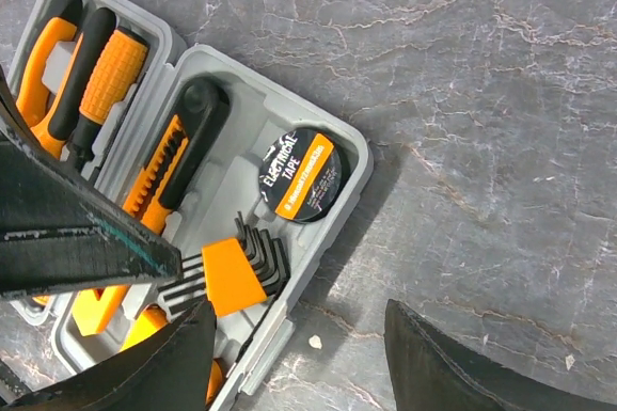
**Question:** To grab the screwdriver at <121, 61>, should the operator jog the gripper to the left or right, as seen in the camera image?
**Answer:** left

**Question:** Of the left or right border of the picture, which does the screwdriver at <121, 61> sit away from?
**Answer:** right

